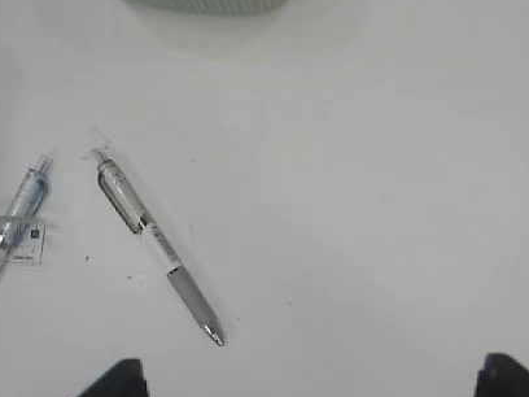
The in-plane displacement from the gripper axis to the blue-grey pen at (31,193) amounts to 17 cm left and 7 cm down.
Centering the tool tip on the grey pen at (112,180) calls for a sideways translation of 12 cm left.
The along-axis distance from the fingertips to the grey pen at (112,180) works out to 29 cm.
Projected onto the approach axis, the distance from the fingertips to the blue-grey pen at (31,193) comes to 29 cm.
